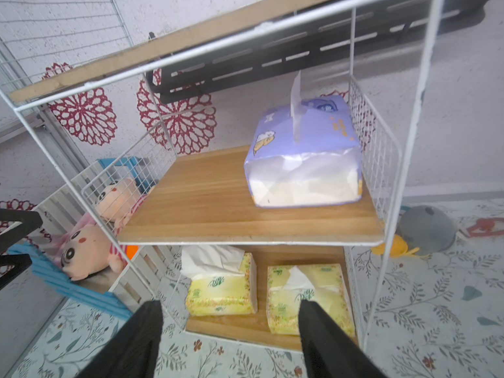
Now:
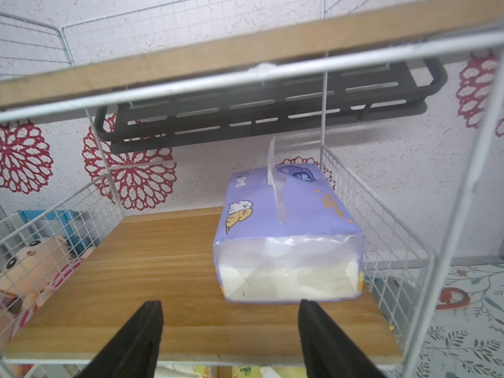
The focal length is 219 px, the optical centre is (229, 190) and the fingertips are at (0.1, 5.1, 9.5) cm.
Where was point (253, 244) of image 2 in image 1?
[273, 162]
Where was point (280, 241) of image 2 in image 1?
[293, 158]
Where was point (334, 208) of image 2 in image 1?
[341, 129]
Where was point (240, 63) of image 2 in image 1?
[248, 24]
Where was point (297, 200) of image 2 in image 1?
[312, 126]
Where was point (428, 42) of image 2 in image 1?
out of view
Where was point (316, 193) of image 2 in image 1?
[330, 119]
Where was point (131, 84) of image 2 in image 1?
[175, 51]
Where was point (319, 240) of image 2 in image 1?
[323, 154]
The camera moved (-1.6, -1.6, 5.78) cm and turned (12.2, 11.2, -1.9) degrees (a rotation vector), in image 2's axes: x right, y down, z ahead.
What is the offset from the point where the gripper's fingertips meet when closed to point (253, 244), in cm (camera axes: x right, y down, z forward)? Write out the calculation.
Match in image 1: (273, 162)
Lens distortion: small, but non-square pixels can throw off triangulation
Depth ≈ 15.1 cm
Right of the camera ≈ 1.7 cm
Down from the camera ≈ 3.5 cm
From the fingertips = (right, down, depth) − fingertips = (1.7, 3.5, 15.1) − (0.1, 5.1, 9.5) = (1.6, -1.6, 5.6) cm
Between the fingers? no
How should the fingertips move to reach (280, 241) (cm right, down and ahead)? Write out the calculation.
Match in image 1: (293, 158)
Lens distortion: small, but non-square pixels can throw off triangulation
Depth ≈ 14.6 cm
Right of the camera ≈ 3.4 cm
Down from the camera ≈ 3.2 cm
From the fingertips = (right, down, depth) − fingertips = (3.4, 3.2, 14.6) − (0.1, 5.1, 9.5) = (3.3, -1.9, 5.1) cm
Between the fingers? no
